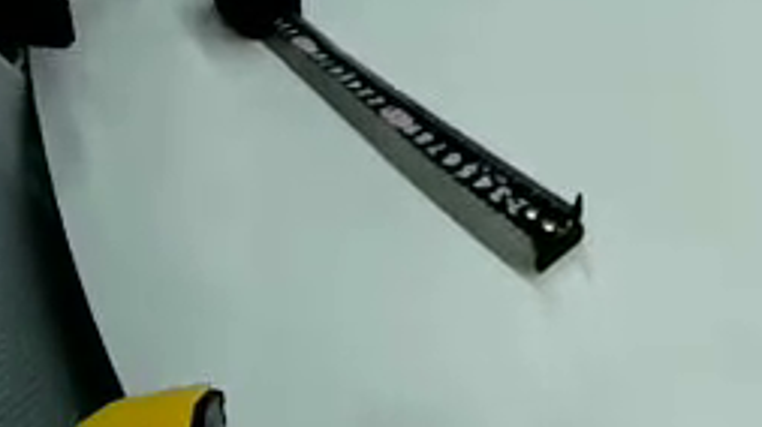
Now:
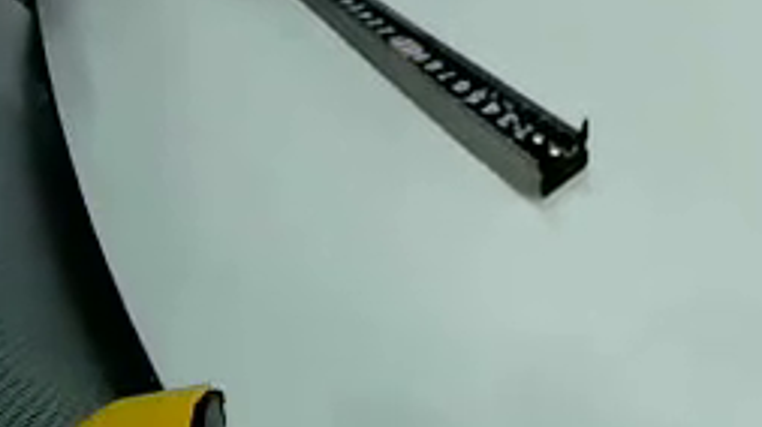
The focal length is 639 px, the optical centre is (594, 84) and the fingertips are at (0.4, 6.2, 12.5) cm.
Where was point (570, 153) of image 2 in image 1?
[564, 229]
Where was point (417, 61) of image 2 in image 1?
[407, 133]
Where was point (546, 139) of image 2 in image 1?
[540, 214]
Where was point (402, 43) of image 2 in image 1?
[392, 114]
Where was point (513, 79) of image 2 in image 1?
[504, 152]
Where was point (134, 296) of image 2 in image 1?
[129, 372]
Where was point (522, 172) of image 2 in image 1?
[516, 249]
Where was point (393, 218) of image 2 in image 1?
[386, 295]
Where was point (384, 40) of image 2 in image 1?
[374, 111]
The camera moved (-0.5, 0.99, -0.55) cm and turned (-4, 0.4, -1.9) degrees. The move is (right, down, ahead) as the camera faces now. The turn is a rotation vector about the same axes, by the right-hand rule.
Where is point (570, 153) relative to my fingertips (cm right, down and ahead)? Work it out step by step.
In image 1: (564, 229)
Lens distortion: small
With the camera's turn undone = (564, 229) rotated by (4, -0.4, 1.9) degrees = (556, 182)
Parallax in y = 182 - 153 = 29 px
Pixels from centre = 182 - 84 = 98 px
Depth = (focal length × move down - pixels from centre × move ahead) / parallax = (639 × 0.99 - 98 × (-0.55)) / 29 = (632.61 - (-53.9)) / 29 = 686.51 / 29 = 23.7 cm
Right of the camera = (x - centre x) × depth / focal length = (570 - 594) × 23.7 / 639 = -0.9 cm
Down from the camera = (y - centre y) × depth / focal length = (153 - 84) × 23.7 / 639 = 2.6 cm
Offset = (right, down, depth) - fingertips = (-0.9, 2.6, 23.7) - (0.4, 6.2, 12.5) = (-1.3, -3.6, 11.2) cm
Would closing now pinch that exact spot? no
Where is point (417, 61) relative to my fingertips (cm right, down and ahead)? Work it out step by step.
In image 1: (407, 133)
Lens distortion: too large to triangulate
Depth ≈ 27.7 cm
Right of the camera ≈ -7.9 cm
Down from the camera ≈ -1.0 cm
Offset = (right, down, depth) - fingertips = (-7.9, -1.0, 27.7) - (0.4, 6.2, 12.5) = (-8.3, -7.2, 15.2) cm
Would closing now pinch that exact spot? no
